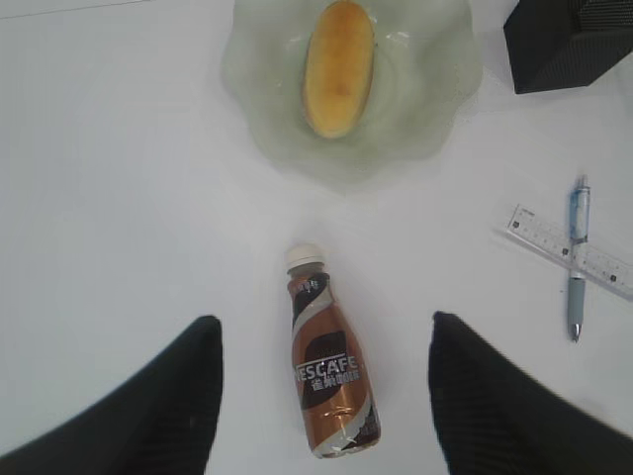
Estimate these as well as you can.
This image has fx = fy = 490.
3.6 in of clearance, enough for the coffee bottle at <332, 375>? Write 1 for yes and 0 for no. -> 1
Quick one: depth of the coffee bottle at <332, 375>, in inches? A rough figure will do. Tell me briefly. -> 15 in.
